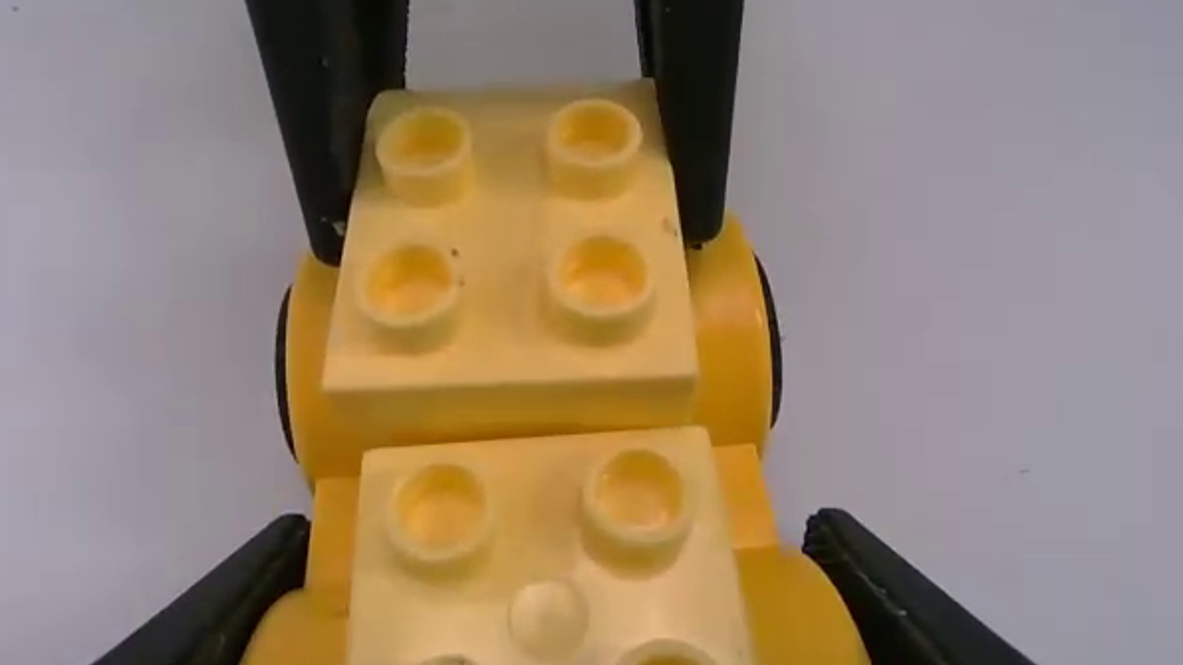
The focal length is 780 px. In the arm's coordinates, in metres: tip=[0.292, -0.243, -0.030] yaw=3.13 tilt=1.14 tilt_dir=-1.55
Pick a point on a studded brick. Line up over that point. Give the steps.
Studded brick: pixel (548, 636)
Going straight down, the gripper lands at: (568, 556)
Error right in the image ≈ 0.000 m
Error up in the image ≈ -0.017 m
Image right, in the arm's axes = (cos(yaw), sin(yaw)) = (cos(3.13), sin(3.13)) = (-1.000, 0.012)
Image up, in the arm's axes = (-sin(yaw), cos(yaw)) = (-0.012, -1.000)
Move = error right × image right + error up × image up = 0.000 × (-1.000, 0.012) + (-0.017) × (-0.012, -1.000) = (0.000, 0.017) m
Target = tip + move = (0.292, -0.243) + (0.000, 0.017) = (0.292, -0.226) m
Length of the move = √(0.000² + 0.017²) = 0.017 m
Lined up before the move (within 0.02 m)? 0.017 < 0.02, so yes
